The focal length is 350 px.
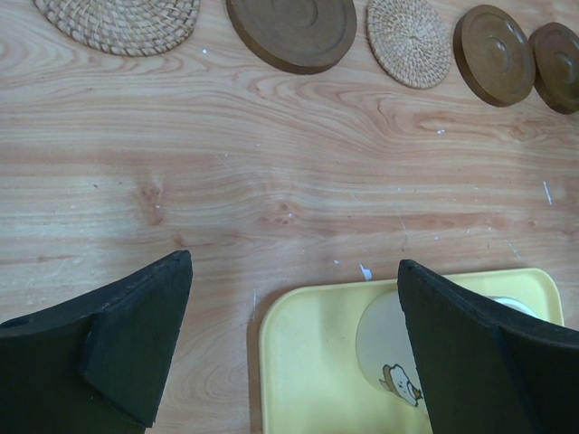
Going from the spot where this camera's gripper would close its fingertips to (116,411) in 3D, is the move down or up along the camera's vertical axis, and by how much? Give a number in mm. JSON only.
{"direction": "down", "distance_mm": 31}

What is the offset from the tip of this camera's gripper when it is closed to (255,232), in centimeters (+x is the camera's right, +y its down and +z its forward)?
(-2.7, -1.0, 10.2)

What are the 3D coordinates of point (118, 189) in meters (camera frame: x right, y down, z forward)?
(-0.111, -0.019, 0.221)

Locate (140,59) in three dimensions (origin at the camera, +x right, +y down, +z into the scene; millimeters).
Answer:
(-105, -109, 237)

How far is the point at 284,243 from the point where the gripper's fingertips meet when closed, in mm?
109

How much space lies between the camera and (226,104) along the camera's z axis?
0.256 meters

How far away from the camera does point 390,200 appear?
11.81 inches

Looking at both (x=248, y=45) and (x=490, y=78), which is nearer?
(x=248, y=45)

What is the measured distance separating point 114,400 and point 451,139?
34.1 centimetres

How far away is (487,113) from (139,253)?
1.162 feet

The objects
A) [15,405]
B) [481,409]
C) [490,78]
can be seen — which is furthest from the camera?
[490,78]

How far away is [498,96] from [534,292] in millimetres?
201

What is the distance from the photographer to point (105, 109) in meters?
0.224

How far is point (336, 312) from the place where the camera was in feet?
0.862

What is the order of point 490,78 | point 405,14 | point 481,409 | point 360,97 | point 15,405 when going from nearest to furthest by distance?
point 15,405 → point 481,409 → point 360,97 → point 405,14 → point 490,78

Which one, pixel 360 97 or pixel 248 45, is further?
pixel 360 97

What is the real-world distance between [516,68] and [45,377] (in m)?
0.466

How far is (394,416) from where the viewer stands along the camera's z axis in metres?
0.270

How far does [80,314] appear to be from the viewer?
8.0cm

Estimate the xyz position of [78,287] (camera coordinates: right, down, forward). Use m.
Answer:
(-0.127, 0.040, 0.205)

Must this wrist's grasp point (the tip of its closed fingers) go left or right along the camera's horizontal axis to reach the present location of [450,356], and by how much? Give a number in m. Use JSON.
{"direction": "right", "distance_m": 0.044}

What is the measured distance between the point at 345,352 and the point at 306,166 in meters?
0.143

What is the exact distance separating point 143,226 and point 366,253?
0.167 meters

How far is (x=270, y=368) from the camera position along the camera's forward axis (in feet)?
0.779

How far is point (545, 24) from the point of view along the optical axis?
0.410m

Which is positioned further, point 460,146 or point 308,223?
point 460,146

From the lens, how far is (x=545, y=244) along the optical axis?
1.213ft
